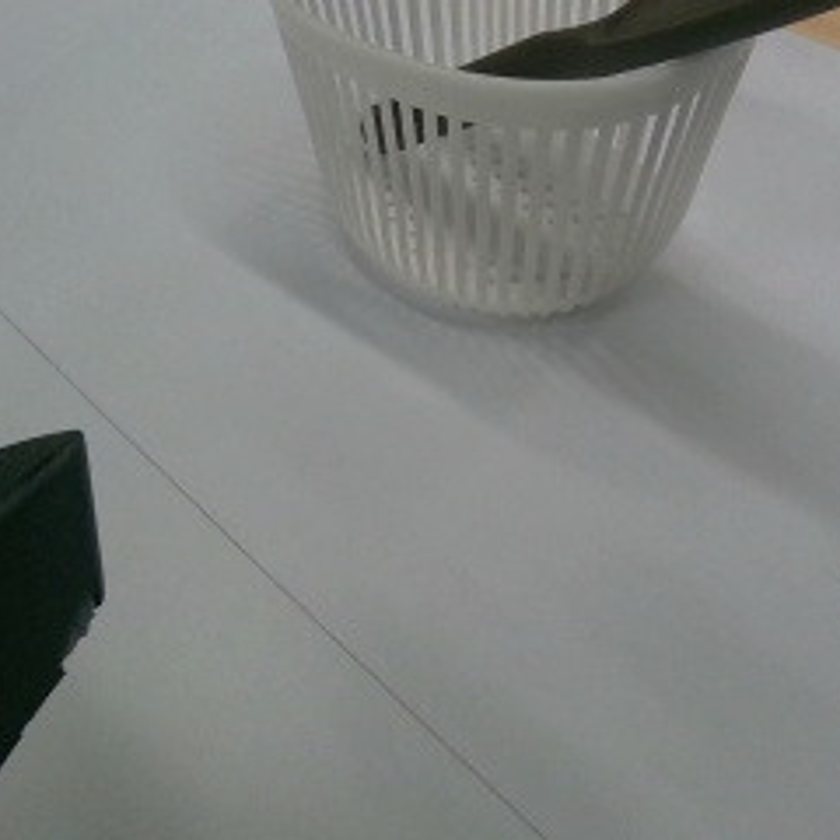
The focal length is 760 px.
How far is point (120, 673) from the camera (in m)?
0.206
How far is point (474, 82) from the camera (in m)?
0.170
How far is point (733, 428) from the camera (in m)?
0.225
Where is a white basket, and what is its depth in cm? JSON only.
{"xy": [512, 211], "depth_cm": 20.5}
